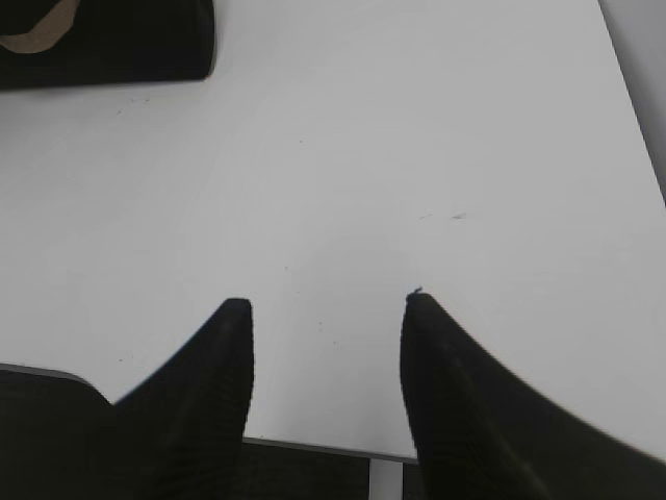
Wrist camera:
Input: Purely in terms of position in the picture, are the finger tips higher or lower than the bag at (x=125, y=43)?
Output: Lower.
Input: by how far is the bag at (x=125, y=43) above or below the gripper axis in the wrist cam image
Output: Up 4 centimeters.
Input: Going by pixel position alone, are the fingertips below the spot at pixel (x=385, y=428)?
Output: No.
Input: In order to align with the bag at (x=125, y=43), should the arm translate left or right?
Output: Left.
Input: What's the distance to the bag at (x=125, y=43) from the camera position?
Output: 42 centimeters.
